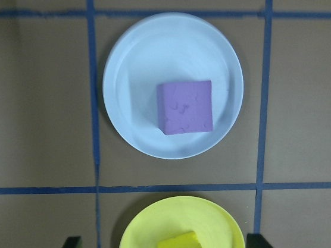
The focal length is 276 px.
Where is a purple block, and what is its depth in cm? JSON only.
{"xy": [186, 106], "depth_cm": 32.8}
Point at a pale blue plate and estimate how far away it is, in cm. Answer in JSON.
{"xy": [128, 89], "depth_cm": 38.4}
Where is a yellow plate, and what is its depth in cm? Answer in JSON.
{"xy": [146, 237], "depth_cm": 42.3}
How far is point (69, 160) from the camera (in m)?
0.402
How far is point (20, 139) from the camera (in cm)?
39.4
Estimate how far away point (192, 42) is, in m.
0.376
